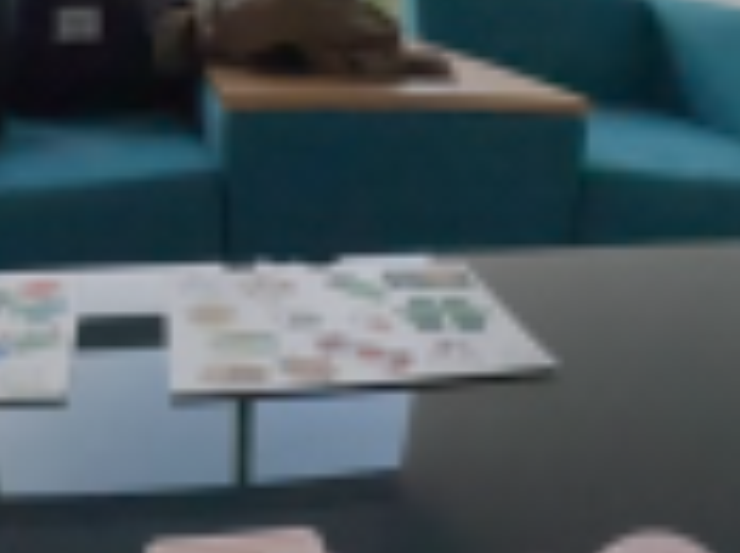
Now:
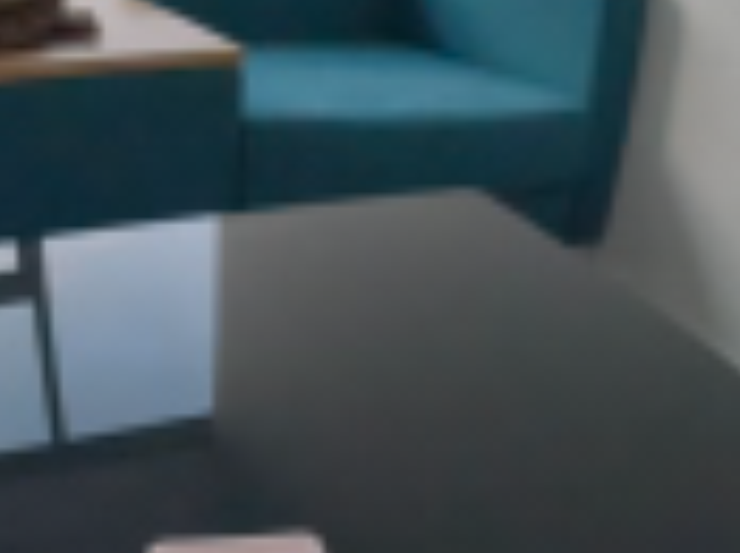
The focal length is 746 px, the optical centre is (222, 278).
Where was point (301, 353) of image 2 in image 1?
out of view
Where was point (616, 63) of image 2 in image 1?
out of view
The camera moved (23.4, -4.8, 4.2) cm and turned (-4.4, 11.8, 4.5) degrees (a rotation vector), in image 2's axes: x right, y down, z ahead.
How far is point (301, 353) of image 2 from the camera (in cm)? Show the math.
Match in image 1: out of view, so can't triangulate
Estimated depth: about 40.3 cm
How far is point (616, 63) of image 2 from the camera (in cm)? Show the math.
Match in image 1: out of view, so can't triangulate
Estimated depth: about 101.8 cm
